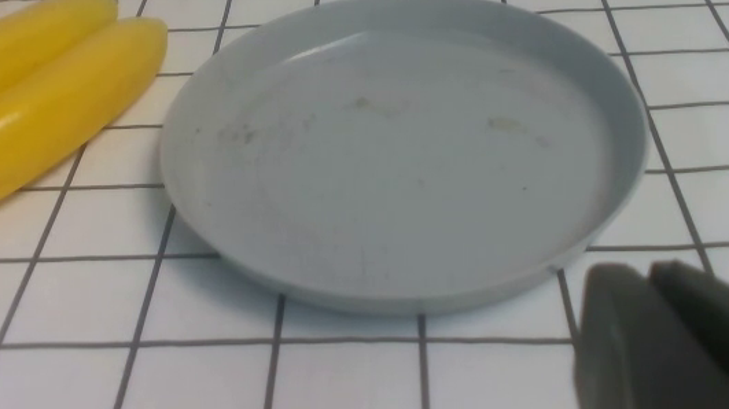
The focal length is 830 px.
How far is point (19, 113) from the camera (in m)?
0.34
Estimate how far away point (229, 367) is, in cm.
27.9
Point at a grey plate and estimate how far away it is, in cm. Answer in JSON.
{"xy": [401, 143], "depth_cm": 35.3}
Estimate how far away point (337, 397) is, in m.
0.27
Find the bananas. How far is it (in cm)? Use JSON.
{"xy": [18, 102], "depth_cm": 34.5}
